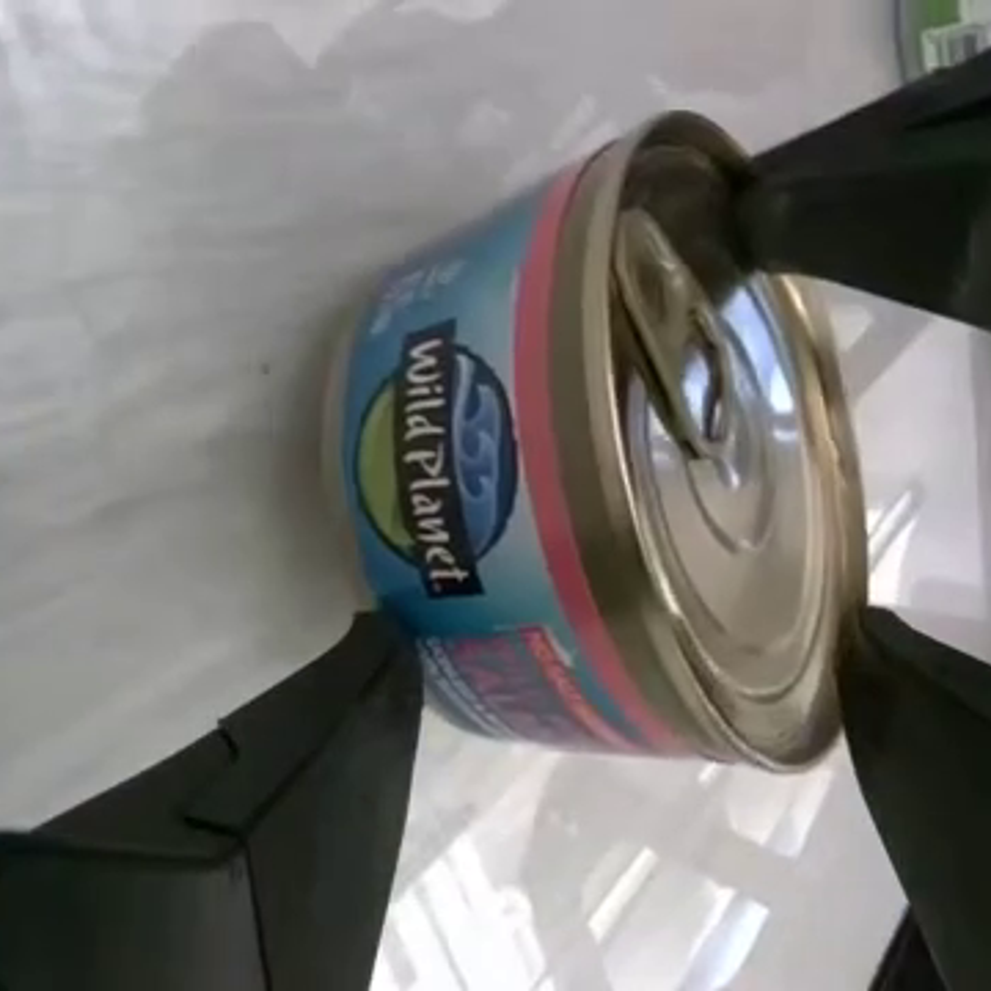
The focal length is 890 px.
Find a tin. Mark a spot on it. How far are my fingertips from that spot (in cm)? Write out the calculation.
Where the fingertips would meet: pixel (627, 660), depth ≈ 11.0 cm
Tin: pixel (595, 444), depth ≈ 9.0 cm
Ahead = object depth - fingertip depth = 9.0 - 11.0 = -2.0 cm
Right of the fingertips ≈ -0.5 cm
Down from the fingertips ≈ -2.5 cm
Distance = √(ahead² + right² + down²) = √((-2.0)² + (-0.5)² + (-2.5)²) = 3.2 cm
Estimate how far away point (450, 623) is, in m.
0.105
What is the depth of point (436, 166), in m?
0.139
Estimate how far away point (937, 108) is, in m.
0.130
